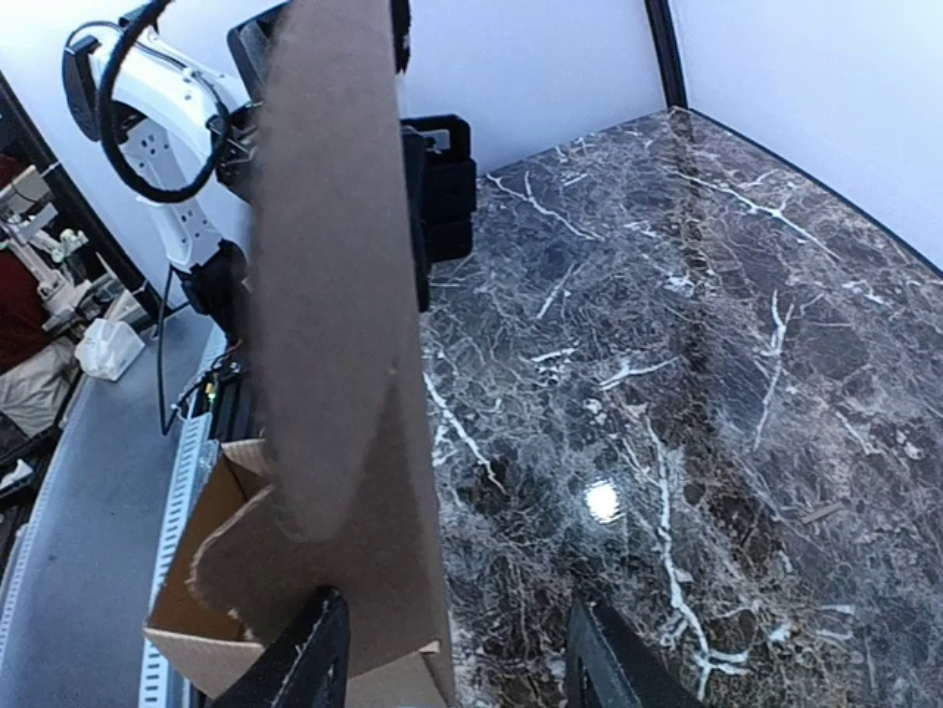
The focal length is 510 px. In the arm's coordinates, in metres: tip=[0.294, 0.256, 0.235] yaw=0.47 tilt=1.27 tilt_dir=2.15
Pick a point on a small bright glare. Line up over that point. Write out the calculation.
Small bright glare: pixel (600, 494)
Going straight down, the gripper lands at: (588, 706)
Error right in the image ≈ 0.026 m
Error up in the image ≈ 0.145 m
Image right, in the arm's axes = (cos(yaw), sin(yaw)) = (cos(0.47), sin(0.47)) = (0.892, 0.453)
Image up, in the arm's axes = (-sin(yaw), cos(yaw)) = (-0.453, 0.892)
Move = error right * image right + error up * image up = 0.026 * (0.892, 0.453) + 0.145 * (-0.453, 0.892) = (-0.042, 0.141) m
Target = tip + move = (0.294, 0.256) + (-0.042, 0.141) = (0.252, 0.397) m
Length of the move = sqrt((-0.042)^2 + 0.141^2) = 0.147 m
Already lined up (within 0.02 m)? 0.147 >= 0.02, so no
